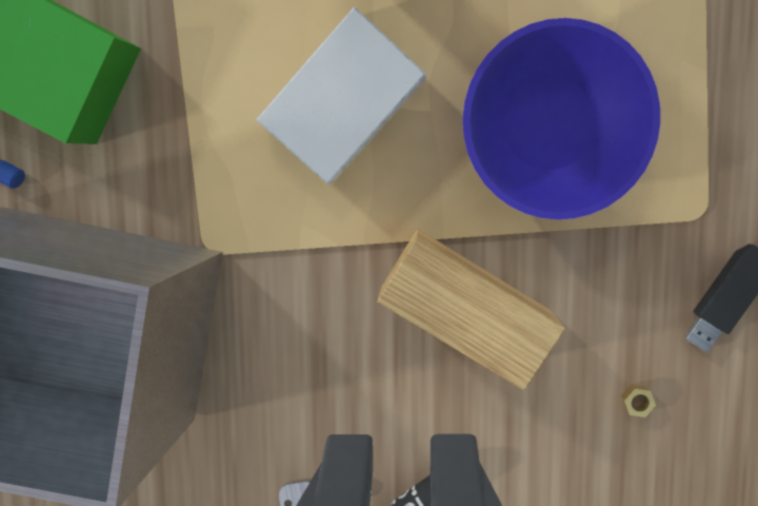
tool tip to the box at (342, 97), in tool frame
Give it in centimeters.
Head 2.8 centimeters to the left, 3.7 centimeters up and 18.7 centimeters forward.
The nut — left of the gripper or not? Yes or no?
no
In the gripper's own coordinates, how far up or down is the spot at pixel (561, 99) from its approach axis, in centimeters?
Offset is 3.4 centimeters up.
